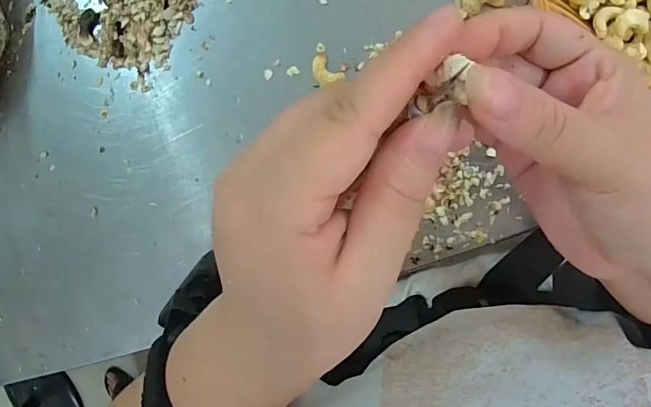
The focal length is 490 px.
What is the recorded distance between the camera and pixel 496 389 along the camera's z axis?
0.567 feet

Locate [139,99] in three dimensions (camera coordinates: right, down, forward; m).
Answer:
(-0.133, -0.070, 0.318)

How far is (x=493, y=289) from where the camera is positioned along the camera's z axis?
28.6 cm

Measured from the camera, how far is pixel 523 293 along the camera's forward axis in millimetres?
271

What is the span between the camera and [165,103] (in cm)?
31.5

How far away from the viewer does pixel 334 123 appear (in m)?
0.122

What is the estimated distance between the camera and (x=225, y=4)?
30.1 cm

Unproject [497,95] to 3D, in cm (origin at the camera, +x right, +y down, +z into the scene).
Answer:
(4.4, -2.8, 11.7)

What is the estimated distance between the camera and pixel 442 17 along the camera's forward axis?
0.390 feet

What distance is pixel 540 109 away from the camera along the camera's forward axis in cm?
12.0

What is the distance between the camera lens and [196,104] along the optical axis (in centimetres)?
31.2
